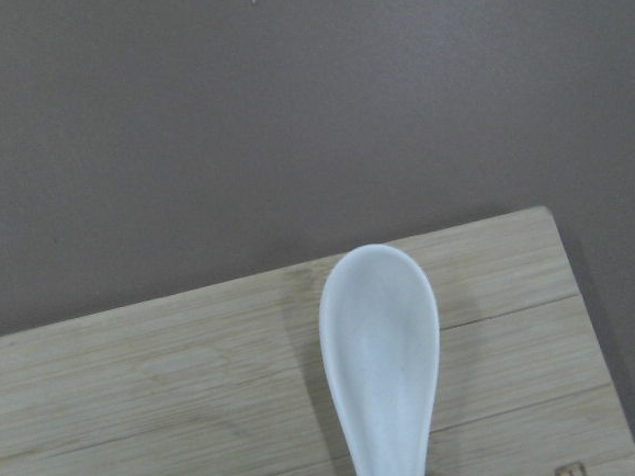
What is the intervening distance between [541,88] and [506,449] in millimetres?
140

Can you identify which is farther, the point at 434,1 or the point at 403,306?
the point at 434,1

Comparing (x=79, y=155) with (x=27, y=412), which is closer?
(x=27, y=412)

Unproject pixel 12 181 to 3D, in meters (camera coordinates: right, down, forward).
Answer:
(-0.115, -0.021, 0.195)

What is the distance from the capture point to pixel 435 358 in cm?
15.6

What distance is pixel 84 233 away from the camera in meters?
0.19

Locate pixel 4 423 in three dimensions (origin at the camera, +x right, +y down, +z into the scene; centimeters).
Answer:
(-9.7, 5.8, 15.8)

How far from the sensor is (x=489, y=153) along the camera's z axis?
19.9cm

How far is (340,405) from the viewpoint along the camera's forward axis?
0.15 meters

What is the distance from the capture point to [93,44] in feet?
0.69

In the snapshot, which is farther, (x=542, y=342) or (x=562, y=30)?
(x=562, y=30)

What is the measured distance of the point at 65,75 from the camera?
8.12 inches

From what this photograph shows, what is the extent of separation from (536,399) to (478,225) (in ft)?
0.20

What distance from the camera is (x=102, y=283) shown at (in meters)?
0.19

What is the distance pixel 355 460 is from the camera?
144mm

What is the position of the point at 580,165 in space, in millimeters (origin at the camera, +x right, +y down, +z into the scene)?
(103, -29, 198)

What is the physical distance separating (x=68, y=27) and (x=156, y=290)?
11.6cm

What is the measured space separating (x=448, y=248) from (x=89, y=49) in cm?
16.2

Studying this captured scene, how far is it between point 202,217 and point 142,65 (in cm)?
6.9

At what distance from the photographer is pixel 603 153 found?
0.655ft

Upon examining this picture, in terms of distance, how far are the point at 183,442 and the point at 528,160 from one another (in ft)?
0.53
